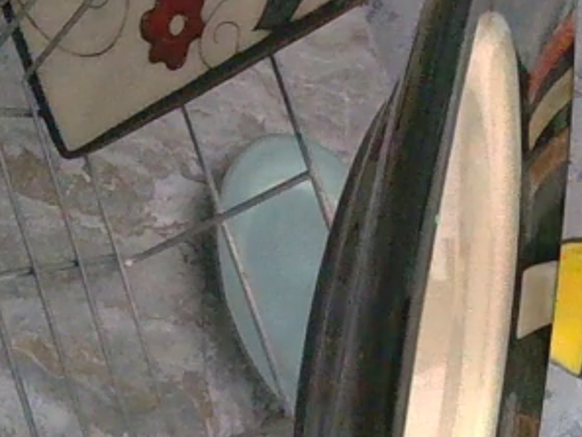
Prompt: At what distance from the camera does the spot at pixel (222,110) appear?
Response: Looking through the camera, the spot at pixel (222,110) is about 0.548 metres away.

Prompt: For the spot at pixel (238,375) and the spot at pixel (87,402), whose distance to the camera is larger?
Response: Seen from the camera, of the spot at pixel (238,375) and the spot at pixel (87,402) the further one is the spot at pixel (238,375).

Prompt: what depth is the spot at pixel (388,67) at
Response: The distance between the camera and the spot at pixel (388,67) comes out to 0.786 metres.

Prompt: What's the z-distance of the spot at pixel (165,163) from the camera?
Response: The depth of the spot at pixel (165,163) is 0.486 metres.

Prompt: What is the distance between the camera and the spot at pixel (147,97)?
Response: The spot at pixel (147,97) has a depth from the camera of 0.357 metres.

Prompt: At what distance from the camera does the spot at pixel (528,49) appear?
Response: The spot at pixel (528,49) lies at roughly 0.183 metres from the camera.

